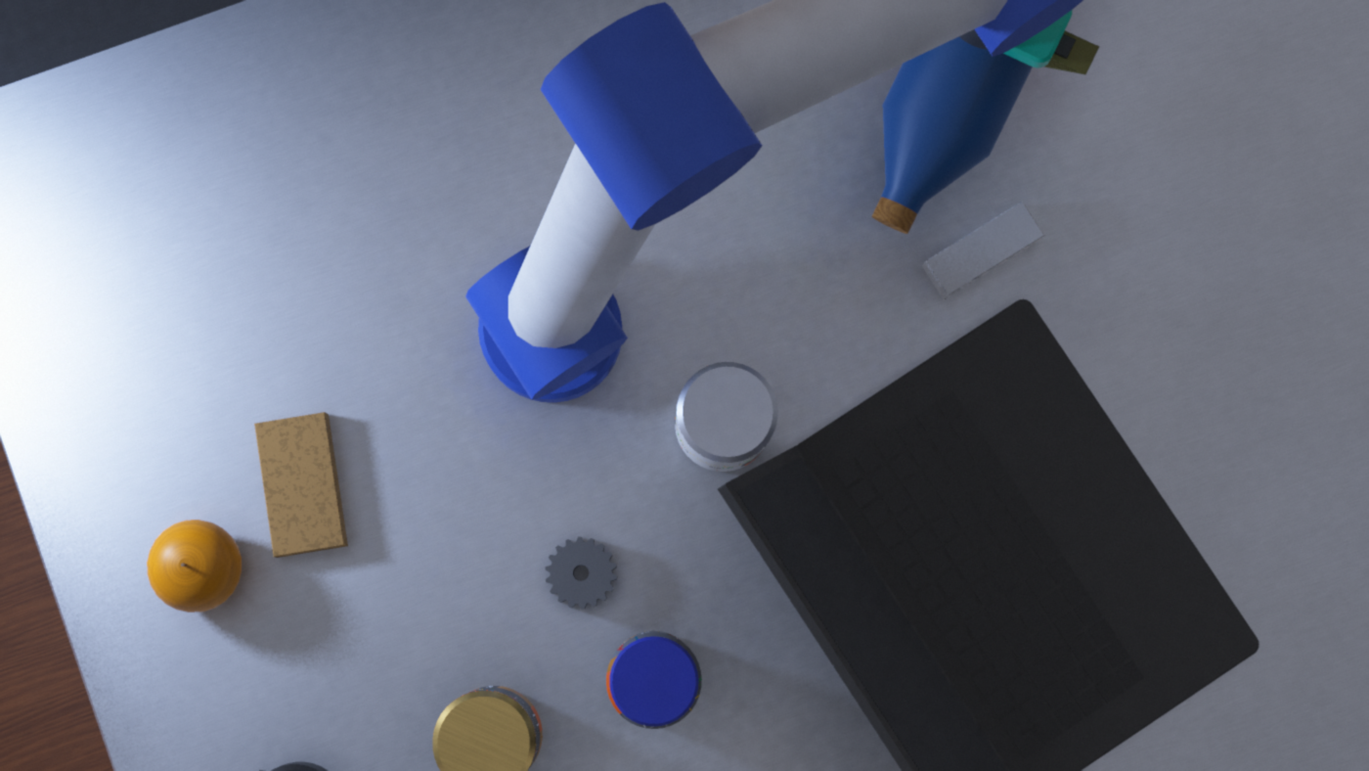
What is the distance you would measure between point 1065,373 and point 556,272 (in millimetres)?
485

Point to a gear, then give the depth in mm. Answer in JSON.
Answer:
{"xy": [568, 566], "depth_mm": 1663}

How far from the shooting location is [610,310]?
1672mm

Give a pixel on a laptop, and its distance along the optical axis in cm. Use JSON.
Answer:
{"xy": [992, 562], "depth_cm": 167.9}

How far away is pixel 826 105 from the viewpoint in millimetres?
1727

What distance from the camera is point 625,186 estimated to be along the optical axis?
45.41 inches

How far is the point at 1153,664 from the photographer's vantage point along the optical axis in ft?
5.492

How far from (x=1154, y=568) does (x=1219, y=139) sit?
13.57 inches

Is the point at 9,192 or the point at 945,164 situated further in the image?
the point at 9,192

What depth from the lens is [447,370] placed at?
1700mm

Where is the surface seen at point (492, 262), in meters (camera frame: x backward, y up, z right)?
(-1.709, 0.096, -0.150)

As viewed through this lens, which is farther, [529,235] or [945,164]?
[529,235]

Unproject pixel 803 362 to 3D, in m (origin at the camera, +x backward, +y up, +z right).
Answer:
(-1.705, 0.018, 0.093)

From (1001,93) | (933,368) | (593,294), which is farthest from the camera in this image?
(933,368)

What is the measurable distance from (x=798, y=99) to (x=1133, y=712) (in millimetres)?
674

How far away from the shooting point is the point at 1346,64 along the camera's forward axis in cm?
173.7

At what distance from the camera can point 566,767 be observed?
167.0cm

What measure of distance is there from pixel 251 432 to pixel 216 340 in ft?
0.253

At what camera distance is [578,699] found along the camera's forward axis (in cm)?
167.6
